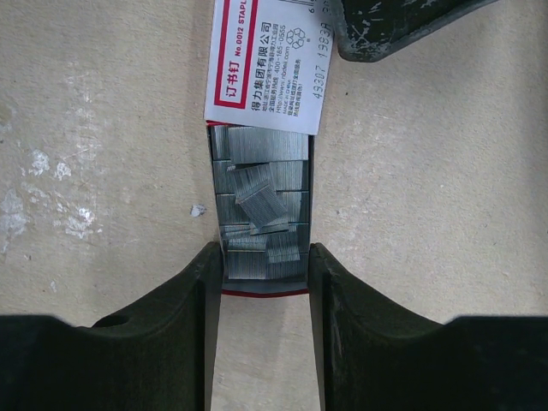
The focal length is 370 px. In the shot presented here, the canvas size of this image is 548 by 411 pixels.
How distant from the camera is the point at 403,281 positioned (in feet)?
0.56

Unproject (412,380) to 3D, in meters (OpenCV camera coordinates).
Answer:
(0.018, 0.023, 0.048)

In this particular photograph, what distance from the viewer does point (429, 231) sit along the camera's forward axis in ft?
0.53

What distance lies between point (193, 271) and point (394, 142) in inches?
3.65

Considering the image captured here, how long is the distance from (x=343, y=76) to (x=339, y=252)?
0.234 ft

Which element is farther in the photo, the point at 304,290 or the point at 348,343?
the point at 304,290

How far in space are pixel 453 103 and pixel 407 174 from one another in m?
0.03

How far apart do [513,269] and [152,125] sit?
17.3 cm

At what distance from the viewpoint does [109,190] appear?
140 millimetres

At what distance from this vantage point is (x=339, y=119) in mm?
142

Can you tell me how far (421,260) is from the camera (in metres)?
0.17

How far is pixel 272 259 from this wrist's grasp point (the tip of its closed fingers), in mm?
10

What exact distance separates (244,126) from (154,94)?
0.04 meters

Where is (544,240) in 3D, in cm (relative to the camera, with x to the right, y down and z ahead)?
(12.5, 1.6, 17.2)

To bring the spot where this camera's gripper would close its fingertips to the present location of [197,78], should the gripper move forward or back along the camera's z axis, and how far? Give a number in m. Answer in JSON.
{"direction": "back", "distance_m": 0.018}

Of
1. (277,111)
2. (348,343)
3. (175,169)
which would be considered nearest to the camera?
(348,343)

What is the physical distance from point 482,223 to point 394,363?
139mm

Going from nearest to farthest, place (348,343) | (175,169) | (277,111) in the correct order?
1. (348,343)
2. (277,111)
3. (175,169)

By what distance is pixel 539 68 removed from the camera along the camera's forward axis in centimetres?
14.6

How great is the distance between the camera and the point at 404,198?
0.16 meters

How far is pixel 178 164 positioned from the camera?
0.14 m

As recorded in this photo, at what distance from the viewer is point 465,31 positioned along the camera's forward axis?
0.451 ft

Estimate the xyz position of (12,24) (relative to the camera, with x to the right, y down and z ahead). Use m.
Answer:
(-0.085, -0.059, 0.119)

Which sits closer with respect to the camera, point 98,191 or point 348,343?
point 348,343

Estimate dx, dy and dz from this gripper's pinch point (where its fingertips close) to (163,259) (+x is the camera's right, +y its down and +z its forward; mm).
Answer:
(-42, 4, 2)

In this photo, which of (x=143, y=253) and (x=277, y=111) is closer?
(x=277, y=111)

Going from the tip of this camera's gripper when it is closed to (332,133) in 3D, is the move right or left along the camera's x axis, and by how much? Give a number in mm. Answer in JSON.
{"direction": "right", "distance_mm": 26}
